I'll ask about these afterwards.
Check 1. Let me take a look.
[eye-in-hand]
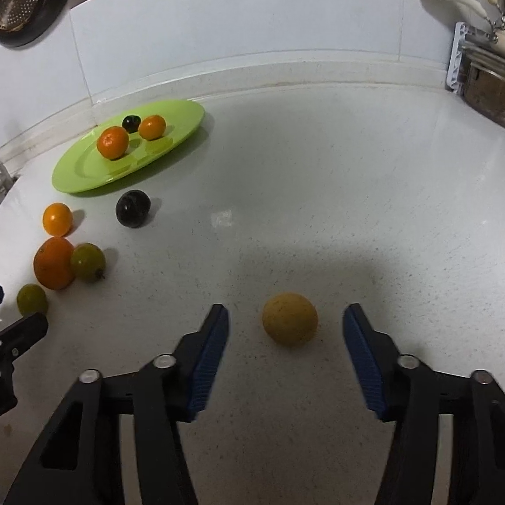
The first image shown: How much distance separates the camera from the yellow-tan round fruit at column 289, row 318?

11.9cm.

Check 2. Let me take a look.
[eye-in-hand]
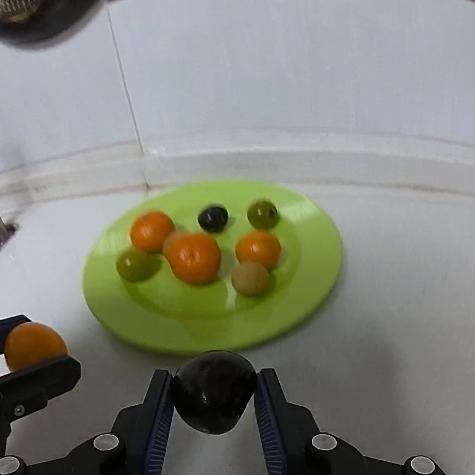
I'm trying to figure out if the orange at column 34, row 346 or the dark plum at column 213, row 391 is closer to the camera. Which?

The dark plum.

